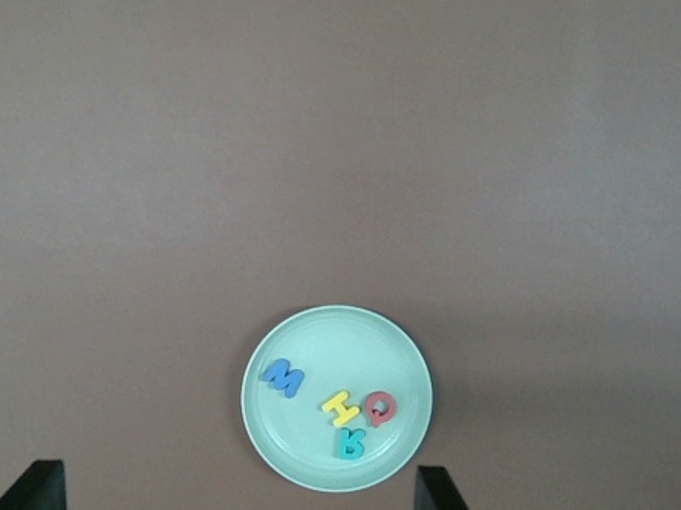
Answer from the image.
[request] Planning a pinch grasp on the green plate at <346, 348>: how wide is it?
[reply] around 7.8 in
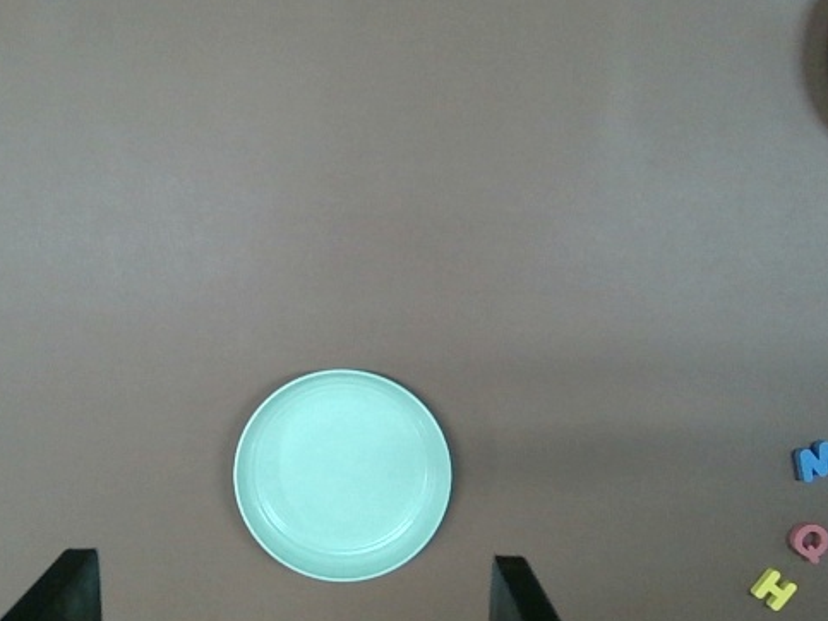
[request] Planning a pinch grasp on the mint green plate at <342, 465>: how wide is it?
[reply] around 7.8 in
